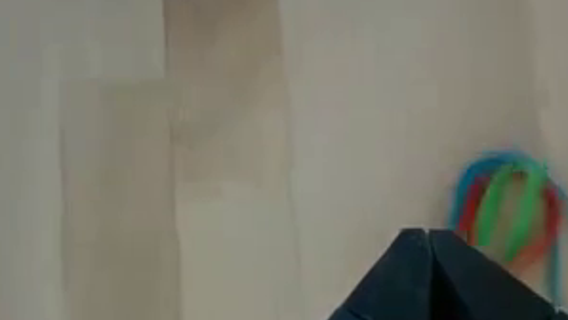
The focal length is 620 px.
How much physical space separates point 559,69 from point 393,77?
6.0 cm

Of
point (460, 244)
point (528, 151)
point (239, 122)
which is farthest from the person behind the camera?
point (239, 122)

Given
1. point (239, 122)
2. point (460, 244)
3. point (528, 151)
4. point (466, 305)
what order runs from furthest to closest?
point (239, 122)
point (528, 151)
point (460, 244)
point (466, 305)

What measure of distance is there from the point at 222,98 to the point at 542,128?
4.79 inches

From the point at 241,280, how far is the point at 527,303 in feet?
0.56

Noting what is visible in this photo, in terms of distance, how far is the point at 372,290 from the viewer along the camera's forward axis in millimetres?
80

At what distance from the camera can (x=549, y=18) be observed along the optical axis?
21.7cm

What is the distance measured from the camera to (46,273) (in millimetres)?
256

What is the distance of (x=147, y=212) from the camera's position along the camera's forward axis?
0.815 ft

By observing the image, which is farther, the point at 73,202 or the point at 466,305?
the point at 73,202

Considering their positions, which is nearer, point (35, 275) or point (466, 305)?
point (466, 305)

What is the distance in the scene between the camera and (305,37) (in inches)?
9.43

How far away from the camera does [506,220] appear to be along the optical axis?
21.2 cm

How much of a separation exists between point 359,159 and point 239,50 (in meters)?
0.07

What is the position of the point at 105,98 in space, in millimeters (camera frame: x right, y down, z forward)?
(-71, -25, 258)

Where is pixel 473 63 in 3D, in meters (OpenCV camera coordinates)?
(0.070, -0.036, 0.222)

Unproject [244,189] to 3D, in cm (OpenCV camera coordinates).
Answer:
(-1.4, 1.1, 23.9)

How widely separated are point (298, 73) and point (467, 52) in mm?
65

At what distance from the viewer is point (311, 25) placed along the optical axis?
23.9 cm

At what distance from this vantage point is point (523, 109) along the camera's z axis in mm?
216

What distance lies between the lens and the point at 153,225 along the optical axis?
0.811 ft

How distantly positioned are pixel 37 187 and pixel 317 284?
0.399 feet
